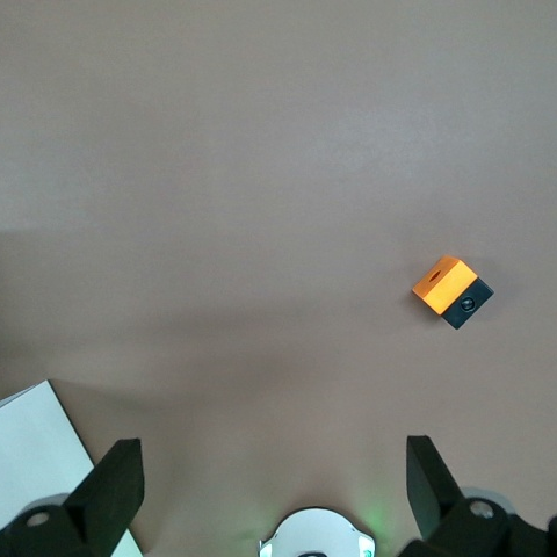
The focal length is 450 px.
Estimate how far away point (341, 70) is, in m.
0.621
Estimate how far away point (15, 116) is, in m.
0.646
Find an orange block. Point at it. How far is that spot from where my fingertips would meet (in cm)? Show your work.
Where the fingertips would meet: pixel (275, 443), depth ≈ 16.4 cm
Orange block: pixel (449, 277), depth ≈ 58.9 cm
Ahead = object depth − fingertip depth = 58.9 − 16.4 = 42.5 cm
Right of the fingertips ≈ 20.1 cm
Down from the fingertips ≈ -6.3 cm
Straight-line distance = √(ahead² + right² + down²) = √(42.5² + 20.1² + (-6.3)²) = 47.4 cm
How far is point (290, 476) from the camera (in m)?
0.721
